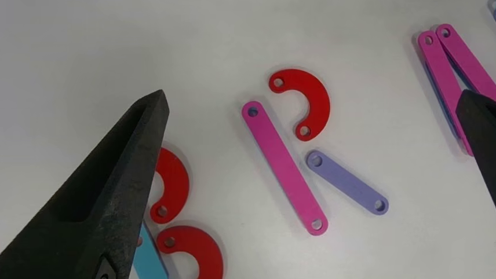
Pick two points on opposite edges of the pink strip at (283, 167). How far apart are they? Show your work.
Physical size ≈ 13.2 cm
Endpoints: (247, 103), (321, 233)
Size in pixels = sqrt((321 - 247)^2 + (233 - 103)^2) = 150 px
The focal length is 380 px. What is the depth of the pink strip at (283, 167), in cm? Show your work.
Distance = focal length * physical size / size in pixels = 380 * 13.2 / 150 = 33.4 cm
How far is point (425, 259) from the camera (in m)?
0.346
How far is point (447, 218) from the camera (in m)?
0.353
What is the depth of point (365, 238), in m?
0.341
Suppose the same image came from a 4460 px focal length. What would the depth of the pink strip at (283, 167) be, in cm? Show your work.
Distance = focal length * physical size / size in pixels = 4460 * 13.2 / 150 = 392.5 cm
